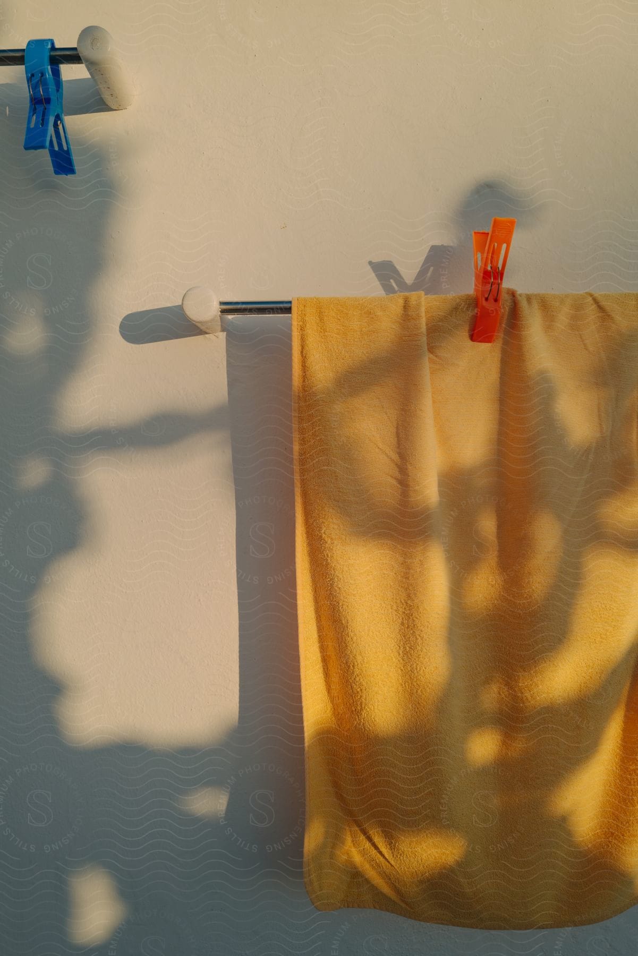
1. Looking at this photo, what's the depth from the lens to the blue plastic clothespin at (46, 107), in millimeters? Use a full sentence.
Relative to the camera, the blue plastic clothespin at (46, 107) sits at a depth of 532 mm.
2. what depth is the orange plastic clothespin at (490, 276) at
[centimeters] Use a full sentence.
The camera sees the orange plastic clothespin at (490, 276) at a depth of 51 cm.
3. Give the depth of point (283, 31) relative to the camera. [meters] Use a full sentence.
The distance between the lens and point (283, 31) is 0.57 m.
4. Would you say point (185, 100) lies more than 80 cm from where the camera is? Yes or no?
No
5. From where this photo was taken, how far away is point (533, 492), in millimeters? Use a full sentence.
The distance between the lens and point (533, 492) is 526 mm.
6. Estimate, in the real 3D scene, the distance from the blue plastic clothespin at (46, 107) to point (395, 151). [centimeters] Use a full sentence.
The direct distance between the blue plastic clothespin at (46, 107) and point (395, 151) works out to 23 cm.
